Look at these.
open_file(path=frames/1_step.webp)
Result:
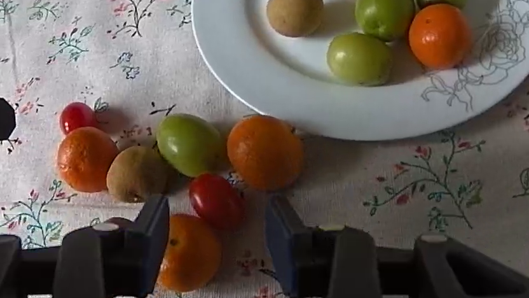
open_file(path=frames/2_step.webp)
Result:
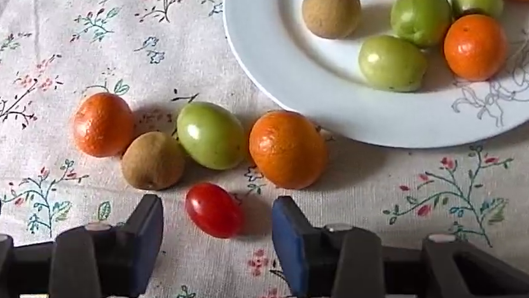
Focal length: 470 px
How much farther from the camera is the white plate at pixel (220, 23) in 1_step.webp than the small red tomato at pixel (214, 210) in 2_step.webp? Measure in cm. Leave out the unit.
7.3

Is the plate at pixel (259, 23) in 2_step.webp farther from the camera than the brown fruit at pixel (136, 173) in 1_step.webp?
Yes

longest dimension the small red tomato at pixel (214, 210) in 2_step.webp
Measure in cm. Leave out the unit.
2.9

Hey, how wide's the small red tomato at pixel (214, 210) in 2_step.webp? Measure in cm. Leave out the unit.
1.9

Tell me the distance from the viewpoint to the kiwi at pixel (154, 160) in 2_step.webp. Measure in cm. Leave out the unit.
20.7

